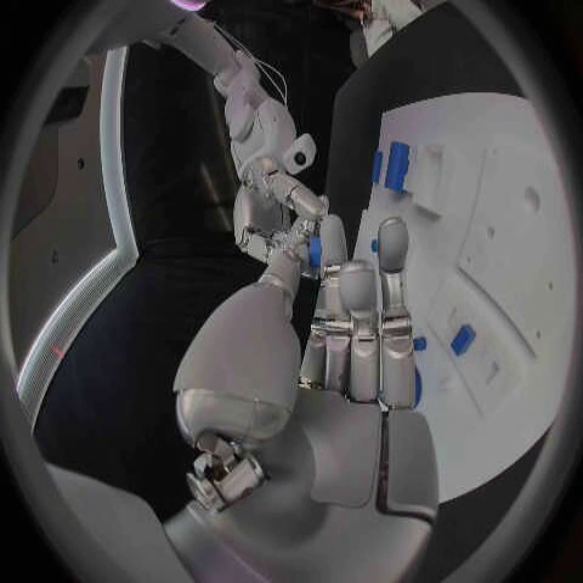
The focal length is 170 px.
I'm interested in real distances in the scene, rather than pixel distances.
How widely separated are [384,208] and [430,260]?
131 mm

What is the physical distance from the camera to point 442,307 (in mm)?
142

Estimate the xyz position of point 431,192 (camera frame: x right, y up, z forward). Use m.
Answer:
(0.157, 0.091, 0.137)

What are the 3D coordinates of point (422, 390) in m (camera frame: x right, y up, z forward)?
(0.165, -0.103, 0.161)

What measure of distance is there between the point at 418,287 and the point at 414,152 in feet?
0.490

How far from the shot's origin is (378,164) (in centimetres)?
24.4

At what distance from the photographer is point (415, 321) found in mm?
188

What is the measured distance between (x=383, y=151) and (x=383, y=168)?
0.095 ft

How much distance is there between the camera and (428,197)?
142mm

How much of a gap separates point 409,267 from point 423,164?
115 mm

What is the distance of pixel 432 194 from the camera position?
0.448 ft

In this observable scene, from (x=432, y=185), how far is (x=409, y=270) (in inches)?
3.93

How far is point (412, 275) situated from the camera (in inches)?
7.73

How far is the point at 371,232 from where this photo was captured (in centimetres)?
30.5

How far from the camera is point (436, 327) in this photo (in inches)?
5.96

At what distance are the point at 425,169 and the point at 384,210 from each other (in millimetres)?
116

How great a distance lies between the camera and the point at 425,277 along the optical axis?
17.2 cm

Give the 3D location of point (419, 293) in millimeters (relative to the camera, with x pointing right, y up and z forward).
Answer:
(166, -2, 182)
